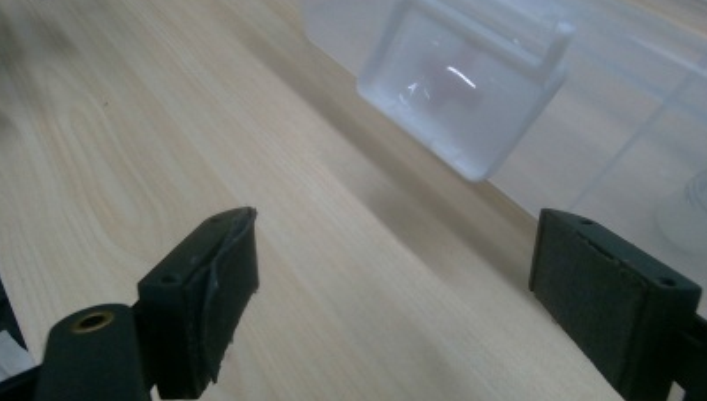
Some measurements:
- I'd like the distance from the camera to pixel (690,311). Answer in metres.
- About 0.064 metres from the camera.
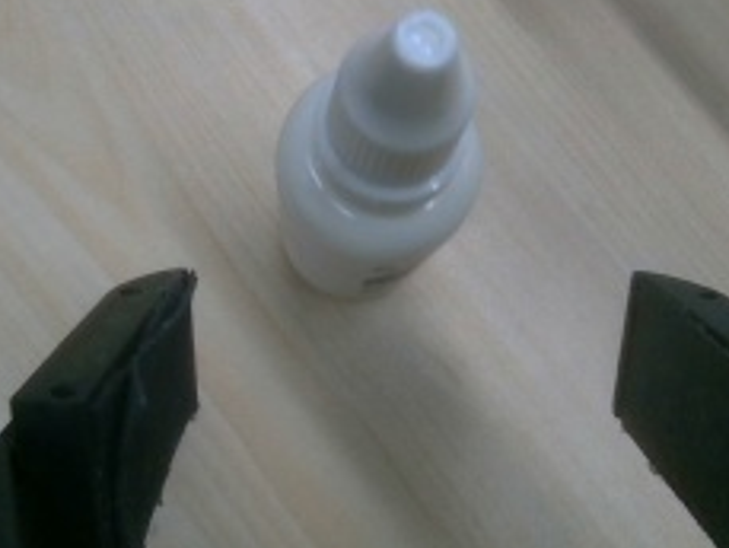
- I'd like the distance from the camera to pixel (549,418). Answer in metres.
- About 0.148 metres from the camera.
